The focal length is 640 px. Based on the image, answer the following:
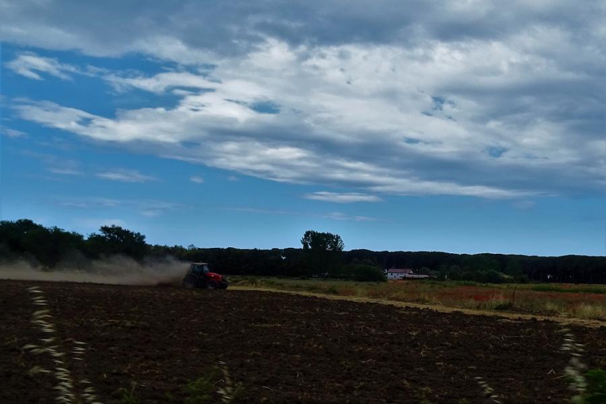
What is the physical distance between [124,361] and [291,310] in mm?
14686

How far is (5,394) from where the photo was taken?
8625mm

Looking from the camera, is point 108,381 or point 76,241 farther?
point 76,241

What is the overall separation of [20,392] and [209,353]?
18.9ft

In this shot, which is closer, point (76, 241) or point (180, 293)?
point (180, 293)

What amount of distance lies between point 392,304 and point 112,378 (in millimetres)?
28456

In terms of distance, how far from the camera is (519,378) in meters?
13.6

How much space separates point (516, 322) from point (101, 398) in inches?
834

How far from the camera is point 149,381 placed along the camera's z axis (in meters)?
10.4

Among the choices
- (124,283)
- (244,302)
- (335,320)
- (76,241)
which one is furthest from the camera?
(76,241)

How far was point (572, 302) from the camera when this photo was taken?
40.0 m

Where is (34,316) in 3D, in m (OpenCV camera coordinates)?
(-1.07, 0.46, 2.55)

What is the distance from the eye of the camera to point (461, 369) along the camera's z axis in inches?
549

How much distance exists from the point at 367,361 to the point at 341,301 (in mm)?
21398

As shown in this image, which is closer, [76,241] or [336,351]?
[336,351]

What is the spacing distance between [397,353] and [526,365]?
3.06 metres

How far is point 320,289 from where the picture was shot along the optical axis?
5241 centimetres

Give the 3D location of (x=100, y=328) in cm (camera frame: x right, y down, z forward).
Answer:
(-530, 332, 1673)

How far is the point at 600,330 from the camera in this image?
23.2 meters

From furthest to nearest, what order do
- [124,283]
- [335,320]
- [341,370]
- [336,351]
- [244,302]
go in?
[124,283], [244,302], [335,320], [336,351], [341,370]

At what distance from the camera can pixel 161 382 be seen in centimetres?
1041

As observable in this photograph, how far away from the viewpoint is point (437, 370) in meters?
13.8

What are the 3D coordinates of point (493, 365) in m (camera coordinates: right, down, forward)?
(4.49, 3.85, 15.09)
